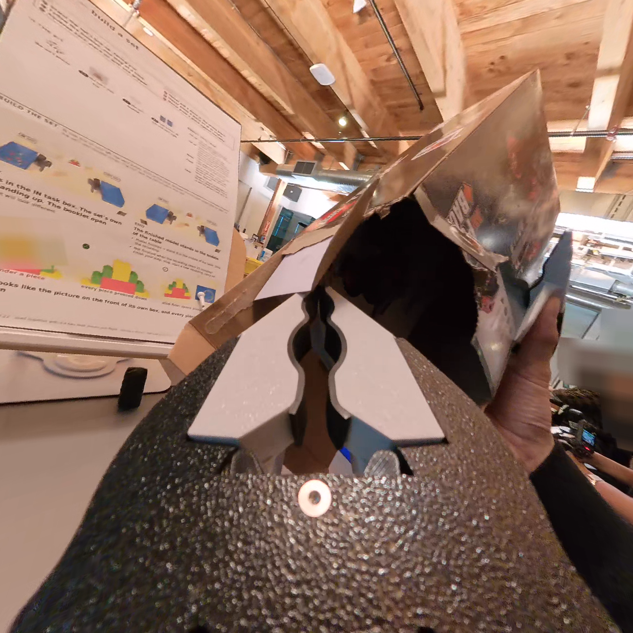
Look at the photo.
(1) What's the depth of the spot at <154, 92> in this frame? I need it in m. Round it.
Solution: 0.39 m
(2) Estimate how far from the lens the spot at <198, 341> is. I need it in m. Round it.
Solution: 0.14 m
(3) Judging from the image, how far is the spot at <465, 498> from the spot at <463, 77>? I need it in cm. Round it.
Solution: 390 cm
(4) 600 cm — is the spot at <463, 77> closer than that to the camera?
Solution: yes
